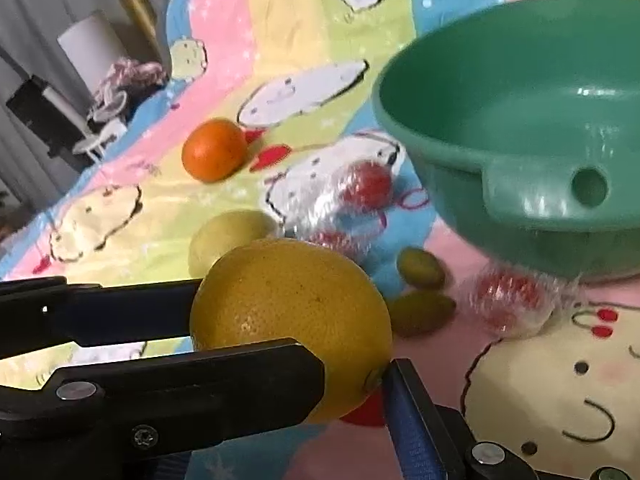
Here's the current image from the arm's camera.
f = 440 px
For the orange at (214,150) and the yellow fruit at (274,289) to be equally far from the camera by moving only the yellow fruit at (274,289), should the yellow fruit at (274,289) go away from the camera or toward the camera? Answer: Away from the camera
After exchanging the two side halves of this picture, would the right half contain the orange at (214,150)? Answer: Yes
